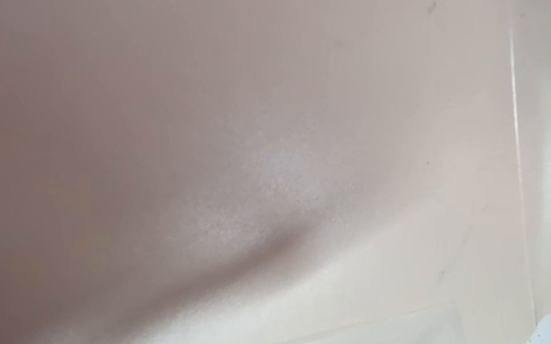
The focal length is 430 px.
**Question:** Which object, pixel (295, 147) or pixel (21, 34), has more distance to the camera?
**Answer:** pixel (295, 147)

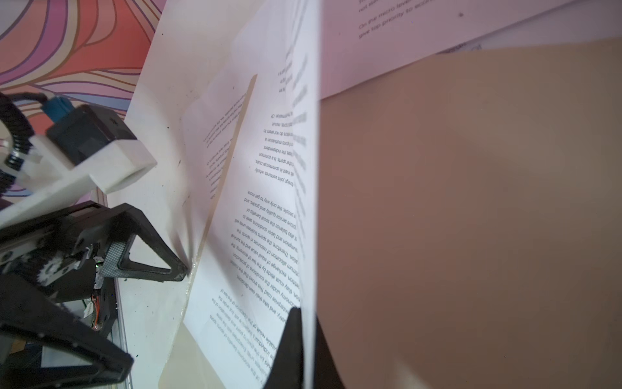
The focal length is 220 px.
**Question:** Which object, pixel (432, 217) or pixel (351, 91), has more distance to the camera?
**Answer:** pixel (351, 91)

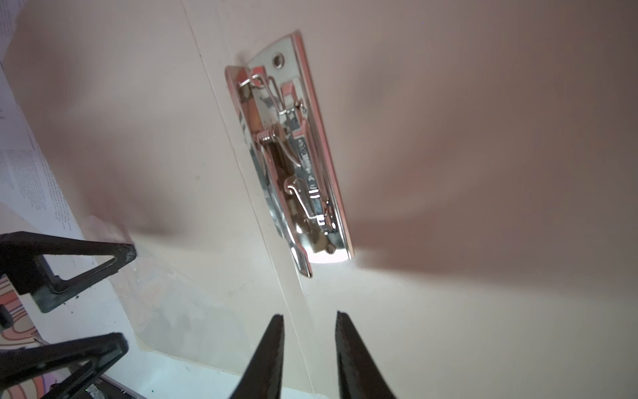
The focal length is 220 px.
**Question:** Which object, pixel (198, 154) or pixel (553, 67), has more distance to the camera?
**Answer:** pixel (198, 154)

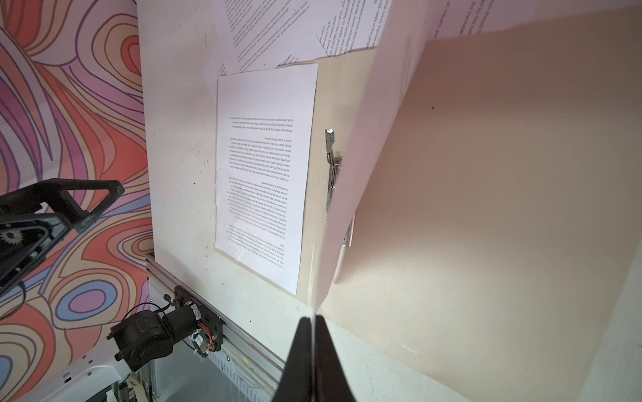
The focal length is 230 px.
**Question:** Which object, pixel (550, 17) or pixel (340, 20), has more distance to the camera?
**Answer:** pixel (340, 20)

